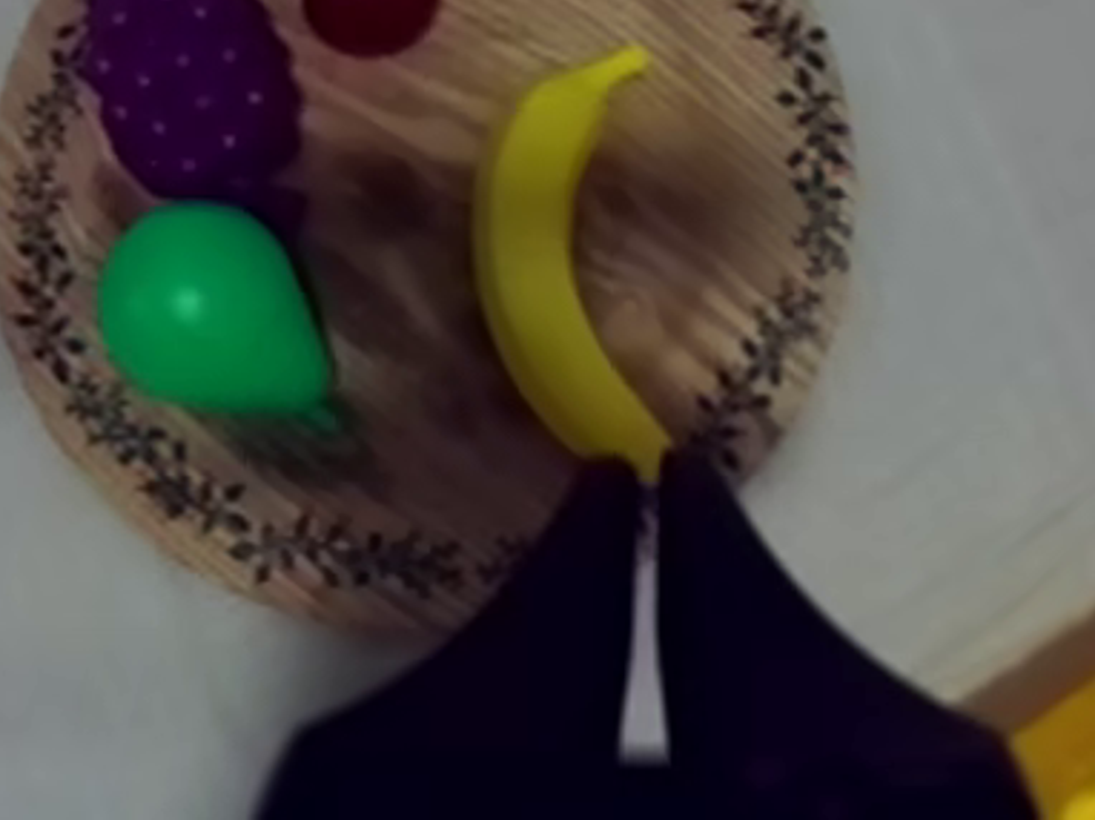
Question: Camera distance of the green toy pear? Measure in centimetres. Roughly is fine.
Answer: 29 cm

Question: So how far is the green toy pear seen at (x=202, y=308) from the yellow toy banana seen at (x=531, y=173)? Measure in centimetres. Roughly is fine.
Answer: 11 cm

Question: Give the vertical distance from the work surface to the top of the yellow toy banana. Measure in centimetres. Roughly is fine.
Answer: 4 cm

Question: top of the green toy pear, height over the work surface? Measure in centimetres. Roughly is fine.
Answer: 6 cm

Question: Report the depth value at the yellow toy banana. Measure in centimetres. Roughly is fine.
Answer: 35 cm

